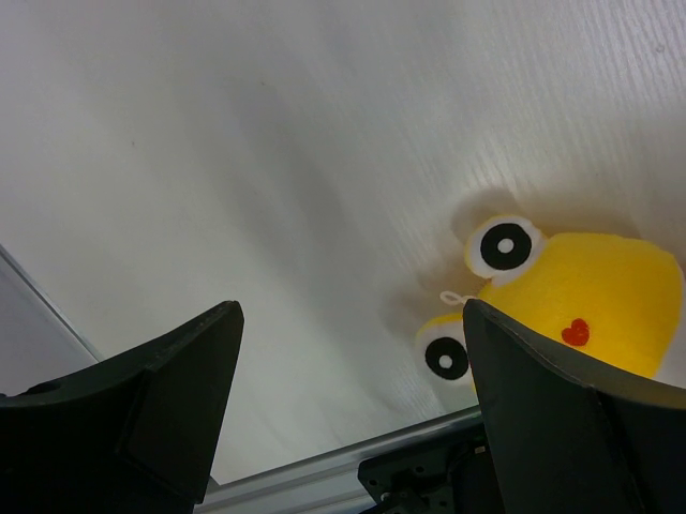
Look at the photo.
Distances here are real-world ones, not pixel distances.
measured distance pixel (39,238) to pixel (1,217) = 27 mm.
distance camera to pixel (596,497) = 70 mm.
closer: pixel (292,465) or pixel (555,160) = Pixel (555,160).
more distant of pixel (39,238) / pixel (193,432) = Pixel (39,238).
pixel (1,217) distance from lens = 280 mm.
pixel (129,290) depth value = 291 mm.
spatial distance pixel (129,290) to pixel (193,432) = 218 mm.
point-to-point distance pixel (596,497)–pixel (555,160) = 185 mm.
